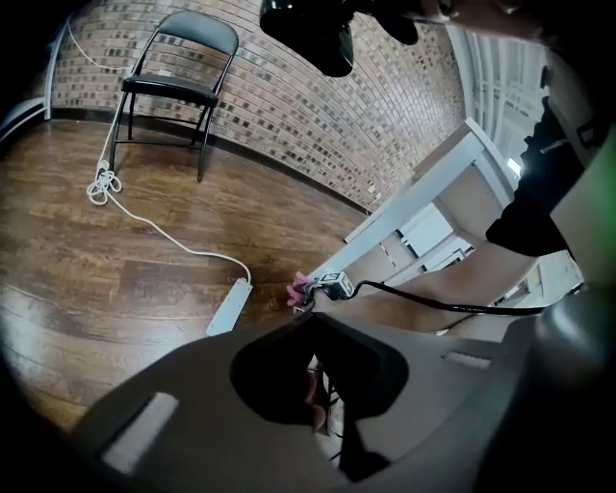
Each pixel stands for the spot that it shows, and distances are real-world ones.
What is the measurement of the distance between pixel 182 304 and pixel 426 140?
2.45 metres

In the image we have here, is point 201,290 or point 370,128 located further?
point 370,128

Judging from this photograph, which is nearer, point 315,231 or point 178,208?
point 178,208

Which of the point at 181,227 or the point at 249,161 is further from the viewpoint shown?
the point at 249,161

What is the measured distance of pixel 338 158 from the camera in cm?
128.5

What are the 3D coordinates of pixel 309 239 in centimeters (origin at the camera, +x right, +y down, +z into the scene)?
(-1.2, -1.8, 99.0)

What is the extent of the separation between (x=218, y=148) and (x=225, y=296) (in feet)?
3.53

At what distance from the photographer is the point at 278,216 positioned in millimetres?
910

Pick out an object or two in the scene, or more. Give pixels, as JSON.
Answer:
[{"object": "cloth", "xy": [299, 288]}, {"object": "leg", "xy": [404, 222]}, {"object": "folding chair", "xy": [184, 68]}]

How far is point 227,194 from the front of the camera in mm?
707

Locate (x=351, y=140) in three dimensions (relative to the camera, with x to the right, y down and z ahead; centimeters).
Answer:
(37.1, -93.4, 115.7)

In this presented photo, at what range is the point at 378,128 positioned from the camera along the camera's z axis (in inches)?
43.20

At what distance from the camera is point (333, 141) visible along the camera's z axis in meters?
1.13

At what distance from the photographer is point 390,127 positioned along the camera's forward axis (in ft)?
3.61

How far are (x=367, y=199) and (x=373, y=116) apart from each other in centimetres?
107.3

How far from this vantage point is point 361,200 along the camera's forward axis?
188.8 cm

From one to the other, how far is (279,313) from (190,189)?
0.69 m

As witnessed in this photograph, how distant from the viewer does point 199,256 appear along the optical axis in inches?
17.46
